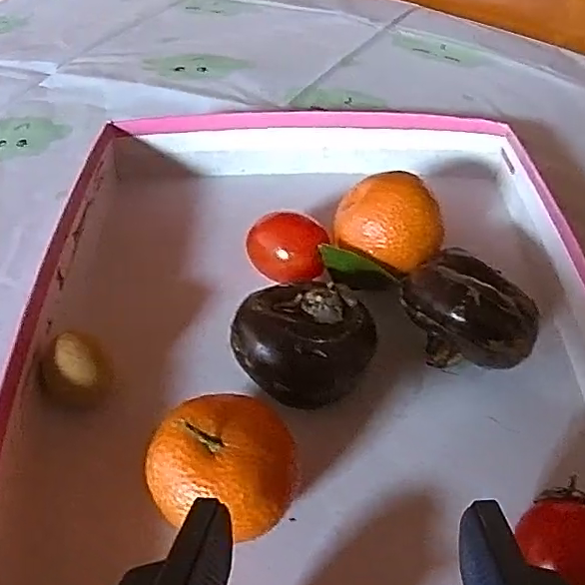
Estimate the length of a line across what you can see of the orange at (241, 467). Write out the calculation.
Physical size ≈ 3.8 cm
Edge pixels: (147, 446), (297, 480)
Size in pixels = √((297 − 147)² + (480 − 446)²) = 154 px
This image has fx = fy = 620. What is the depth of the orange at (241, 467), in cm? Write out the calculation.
Distance = focal length × physical size / size in pixels = 620 × 3.8 / 154 = 15.3 cm
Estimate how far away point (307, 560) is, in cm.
16.0
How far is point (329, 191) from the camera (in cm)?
26.4
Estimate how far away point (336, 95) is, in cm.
32.7
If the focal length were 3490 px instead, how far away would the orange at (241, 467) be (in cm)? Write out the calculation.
Distance = focal length × physical size / size in pixels = 3490 × 3.8 / 154 = 86.1 cm
